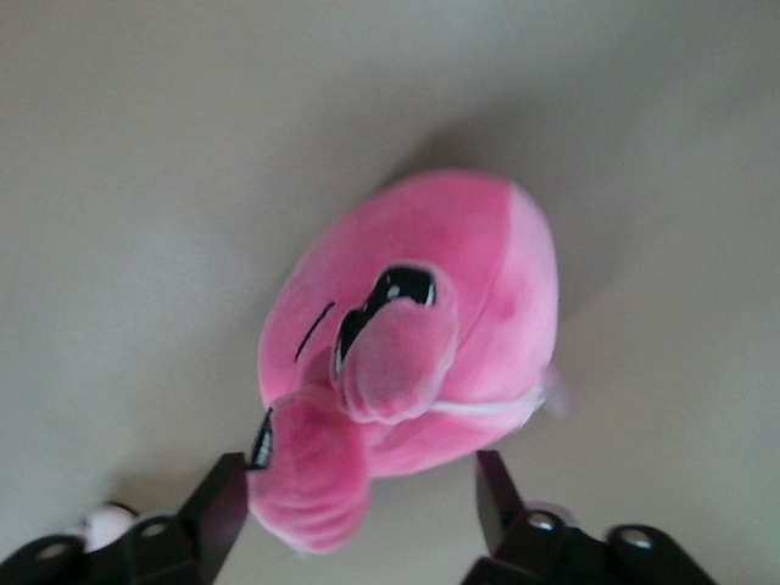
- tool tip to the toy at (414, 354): 4.4 centimeters
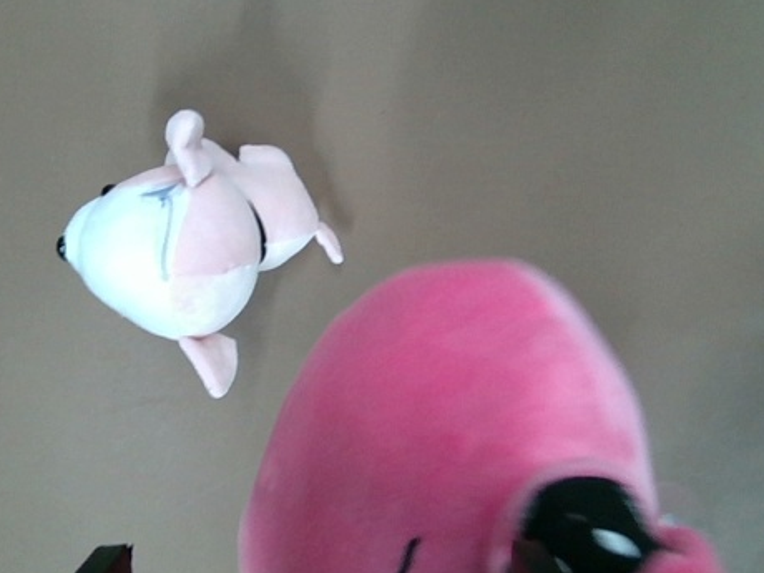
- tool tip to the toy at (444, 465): 3.9 centimeters
